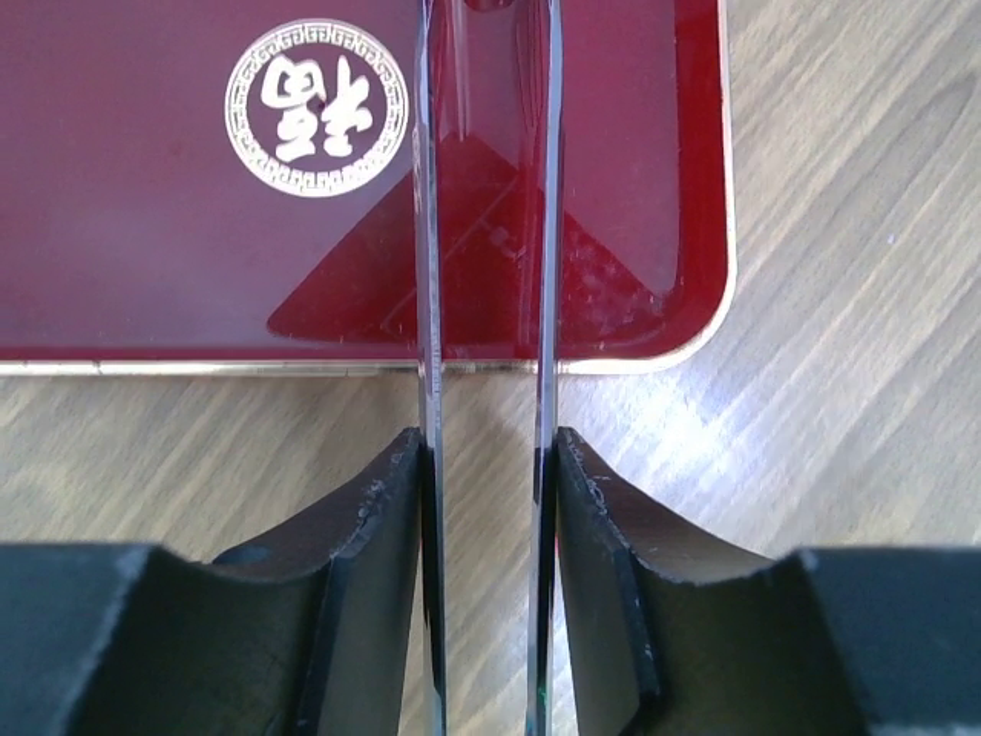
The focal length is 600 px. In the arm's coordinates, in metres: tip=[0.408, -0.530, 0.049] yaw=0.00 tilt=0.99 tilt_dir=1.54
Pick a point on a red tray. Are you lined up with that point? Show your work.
Red tray: at (206, 203)
Spot straight below the gripper: (480, 441)
Gap right in the image ≈ -0.082 m
Gap up in the image ≈ 0.072 m
Image right, in the arm's axes = (cos(yaw), sin(yaw)) = (cos(0.00), sin(0.00)) = (1.000, 0.000)
Image up, in the arm's axes = (-sin(yaw), cos(yaw)) = (0.000, 1.000)
Move = gap right * image right + gap up * image up = -0.082 * (1.000, 0.000) + 0.072 * (0.000, 1.000) = (-0.082, 0.072) m
Goal = tip + move = (0.408, -0.530) + (-0.082, 0.072) = (0.326, -0.458) m
Length of the move = sqrt((-0.082)^2 + 0.072^2) = 0.109 m
Lined up (within 0.02 m)? 0.109 >= 0.02, so no
